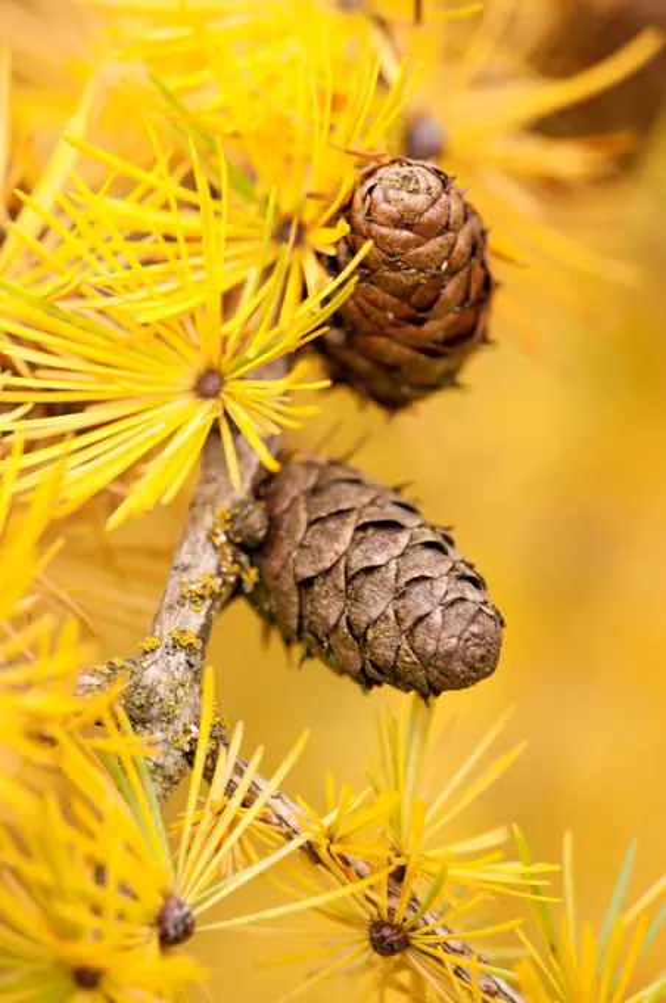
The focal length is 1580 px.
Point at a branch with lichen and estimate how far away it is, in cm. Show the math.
Pixel: (187, 620)
Opposite edges: (161, 800), (240, 443)
Apparent span = sqrt((240 - 161)^2 + (800 - 443)^2) = 366 px
True span ≈ 3.7 cm
Depth = focal length * true span / apparent span = 1580 * 3.7 / 366 = 16.0 cm
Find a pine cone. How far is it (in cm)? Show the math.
Pixel: (372, 583)
Opposite edges: (263, 491), (484, 677)
Apparent span = sqrt((484 - 263)^2 + (677 - 491)^2) = 289 px
True span ≈ 3.0 cm
Depth = focal length * true span / apparent span = 1580 * 3.0 / 289 = 16.4 cm
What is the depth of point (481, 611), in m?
0.159
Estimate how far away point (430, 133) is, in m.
0.211
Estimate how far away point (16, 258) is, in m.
0.177
